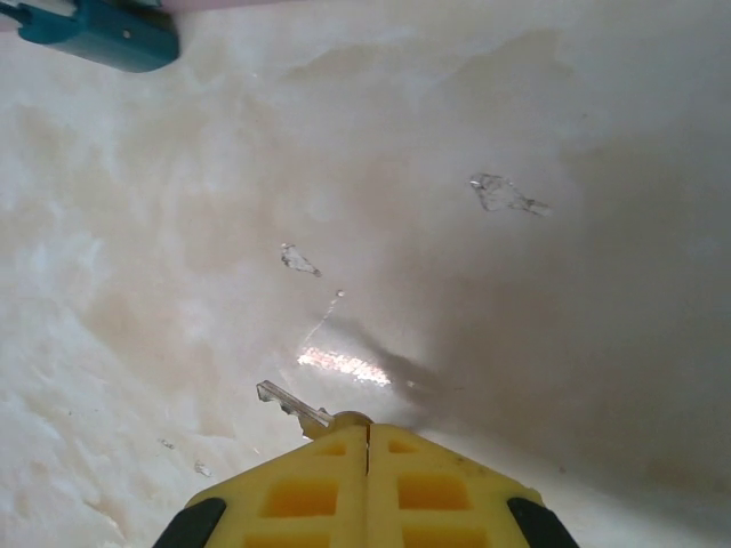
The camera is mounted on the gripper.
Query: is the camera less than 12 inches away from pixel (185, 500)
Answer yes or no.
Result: yes
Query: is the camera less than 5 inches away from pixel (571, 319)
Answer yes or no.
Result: yes
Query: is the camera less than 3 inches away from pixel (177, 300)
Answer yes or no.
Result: no
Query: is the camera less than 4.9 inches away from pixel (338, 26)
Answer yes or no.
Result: yes
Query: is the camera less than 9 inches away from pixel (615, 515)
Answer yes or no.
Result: yes
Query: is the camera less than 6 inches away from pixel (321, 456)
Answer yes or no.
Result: yes
